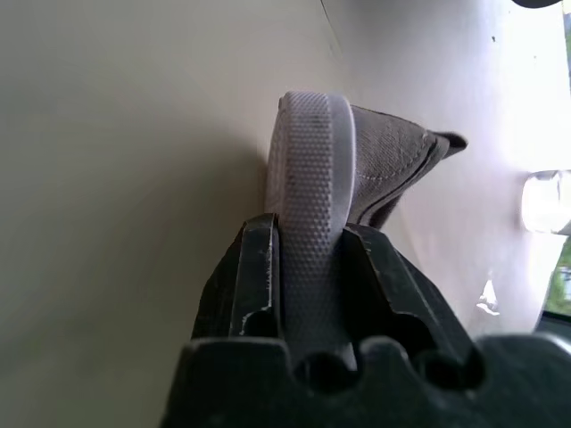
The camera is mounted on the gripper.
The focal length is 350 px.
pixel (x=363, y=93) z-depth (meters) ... 0.160
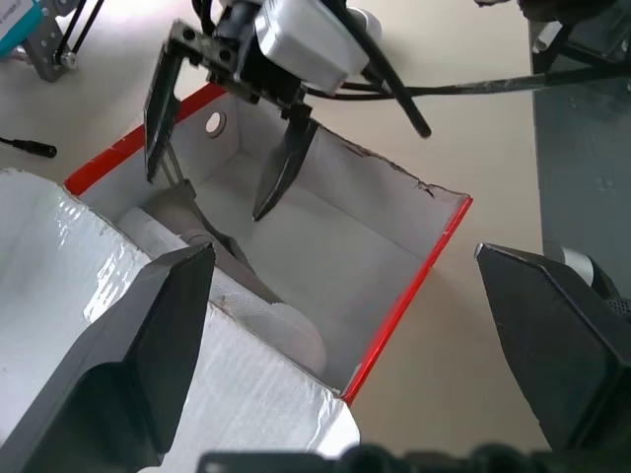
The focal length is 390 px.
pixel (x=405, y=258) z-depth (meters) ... 0.285
